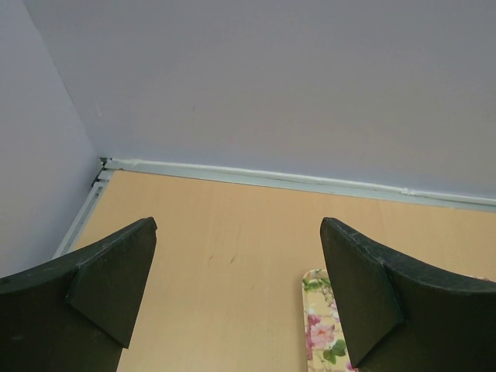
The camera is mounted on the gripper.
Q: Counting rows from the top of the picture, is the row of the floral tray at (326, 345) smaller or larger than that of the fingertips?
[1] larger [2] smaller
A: 1
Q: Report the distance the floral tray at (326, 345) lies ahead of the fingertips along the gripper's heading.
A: 0.010 m
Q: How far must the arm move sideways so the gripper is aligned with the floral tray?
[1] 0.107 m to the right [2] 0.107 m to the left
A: 1
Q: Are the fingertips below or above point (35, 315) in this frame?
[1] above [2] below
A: 1
